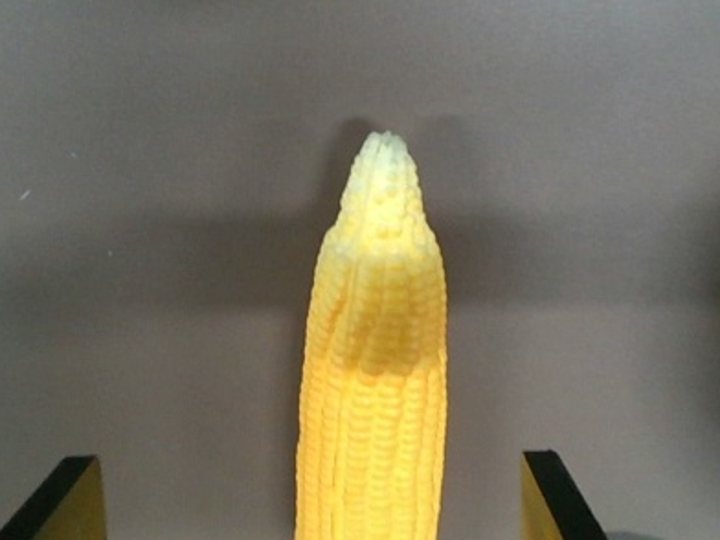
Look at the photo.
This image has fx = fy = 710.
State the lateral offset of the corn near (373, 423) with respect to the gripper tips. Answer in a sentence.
The side offset from the fingertips to the corn near (373, 423) works out to 1.5 centimetres to the right.
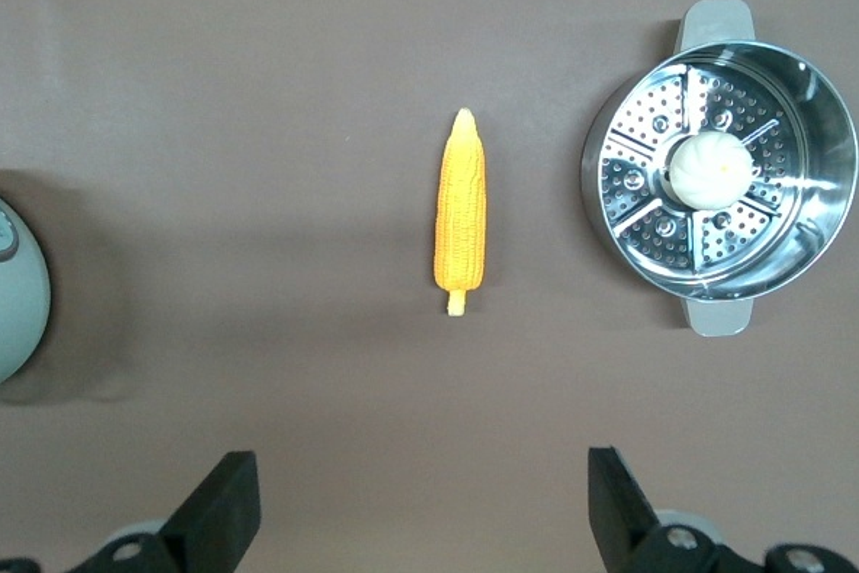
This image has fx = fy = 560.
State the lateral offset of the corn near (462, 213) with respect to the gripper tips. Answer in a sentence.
The side offset from the fingertips to the corn near (462, 213) works out to 1.5 centimetres to the right.
